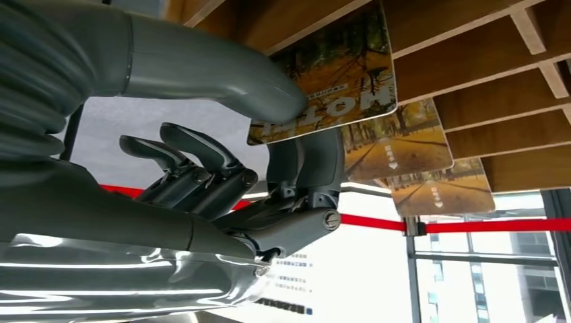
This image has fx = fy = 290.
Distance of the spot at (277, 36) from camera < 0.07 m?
No

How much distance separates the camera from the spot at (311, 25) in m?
0.118

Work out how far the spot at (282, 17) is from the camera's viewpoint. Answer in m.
0.131

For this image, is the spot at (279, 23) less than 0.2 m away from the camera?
Yes

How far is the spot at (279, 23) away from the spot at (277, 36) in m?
0.006

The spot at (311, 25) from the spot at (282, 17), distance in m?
0.021

